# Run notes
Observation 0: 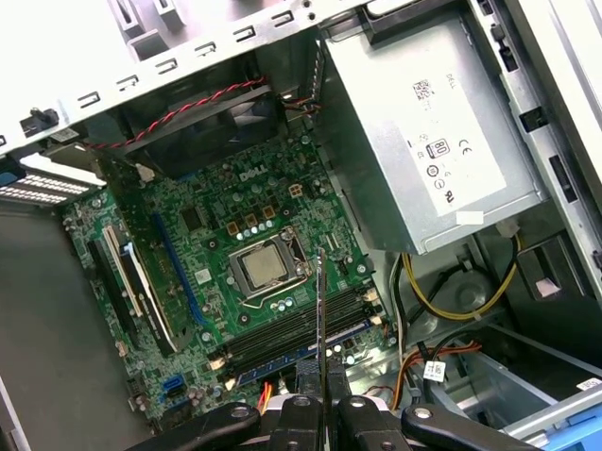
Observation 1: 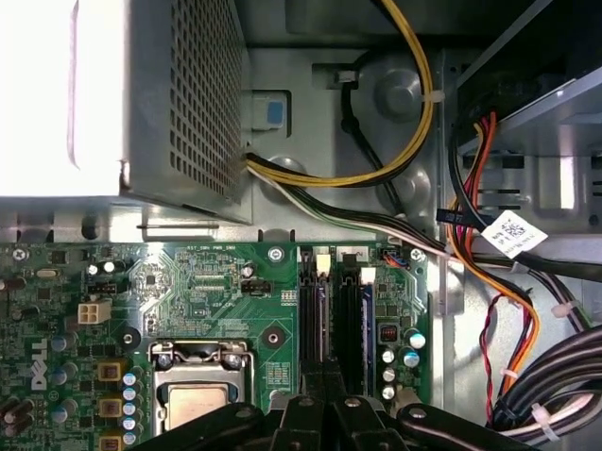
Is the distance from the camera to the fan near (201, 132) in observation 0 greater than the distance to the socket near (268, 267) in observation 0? no
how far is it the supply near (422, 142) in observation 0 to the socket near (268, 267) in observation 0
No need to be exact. approx. 186 mm
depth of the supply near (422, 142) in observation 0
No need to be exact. approx. 211 mm
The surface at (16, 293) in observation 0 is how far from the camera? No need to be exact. approx. 262 mm
